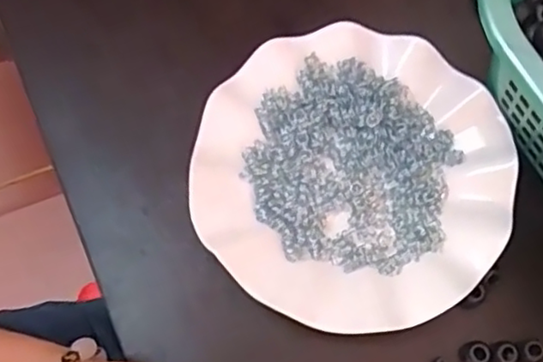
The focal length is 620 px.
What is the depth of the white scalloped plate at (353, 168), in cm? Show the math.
Edges: (189, 177), (517, 177)
Actual size ≈ 19.6 cm
Size in the image = 517 - 189 = 328 px
Distance = focal length × actual size / size in the image = 620 × 19.6 / 328 = 37.0 cm
